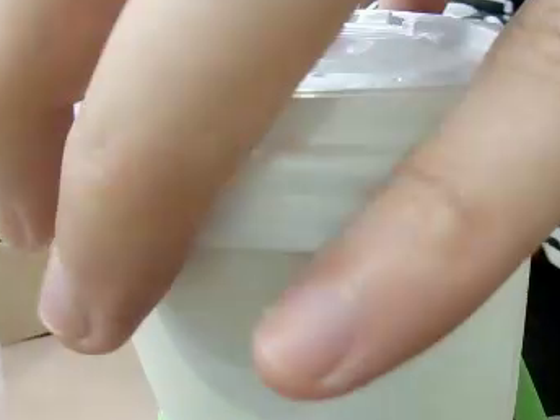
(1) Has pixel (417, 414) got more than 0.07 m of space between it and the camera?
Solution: yes
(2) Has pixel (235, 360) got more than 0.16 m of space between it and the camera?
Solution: no
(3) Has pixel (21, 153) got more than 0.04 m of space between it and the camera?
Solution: yes
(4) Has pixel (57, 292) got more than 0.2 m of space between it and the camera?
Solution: no
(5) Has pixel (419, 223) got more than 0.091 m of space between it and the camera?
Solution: no
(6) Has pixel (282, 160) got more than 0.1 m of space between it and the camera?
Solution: no
